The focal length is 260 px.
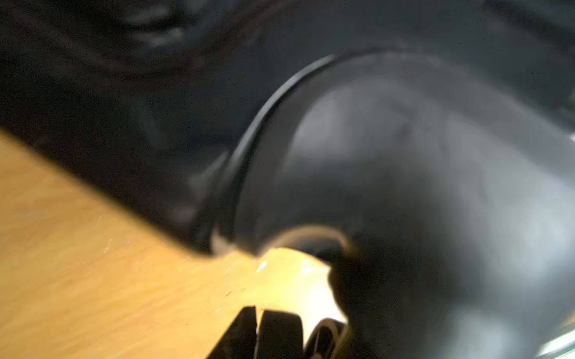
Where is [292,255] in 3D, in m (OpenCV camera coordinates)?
(0.007, 0.075, 0.279)

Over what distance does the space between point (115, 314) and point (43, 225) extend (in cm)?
11.2

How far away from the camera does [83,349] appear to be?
29.5cm

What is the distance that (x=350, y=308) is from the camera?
193 mm

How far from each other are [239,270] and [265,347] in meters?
0.216

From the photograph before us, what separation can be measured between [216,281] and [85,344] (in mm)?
143

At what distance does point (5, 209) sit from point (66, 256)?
0.247 ft

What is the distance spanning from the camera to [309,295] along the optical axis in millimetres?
279

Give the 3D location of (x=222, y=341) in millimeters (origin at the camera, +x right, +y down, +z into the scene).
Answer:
(-18, 42, 77)

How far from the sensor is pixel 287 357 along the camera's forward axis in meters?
0.072

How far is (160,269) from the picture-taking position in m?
0.288

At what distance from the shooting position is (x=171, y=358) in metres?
0.290

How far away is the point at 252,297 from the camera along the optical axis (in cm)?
28.3

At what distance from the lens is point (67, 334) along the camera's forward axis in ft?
0.970

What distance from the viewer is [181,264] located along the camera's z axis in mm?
287

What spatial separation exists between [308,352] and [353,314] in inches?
4.47

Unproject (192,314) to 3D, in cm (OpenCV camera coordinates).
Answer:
(-9.5, 12.9, 28.7)

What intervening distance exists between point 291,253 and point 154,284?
143 mm
